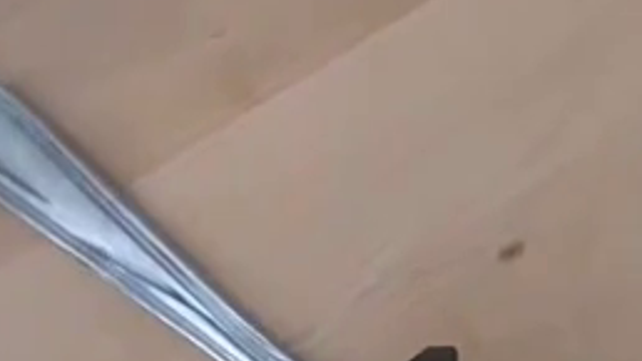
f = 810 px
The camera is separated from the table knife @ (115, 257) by 18.3cm.
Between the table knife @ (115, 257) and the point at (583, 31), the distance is 11.1cm.
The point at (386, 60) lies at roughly 17.9cm from the camera.
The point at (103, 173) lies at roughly 18.9cm from the camera.
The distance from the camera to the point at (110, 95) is 19.1cm.
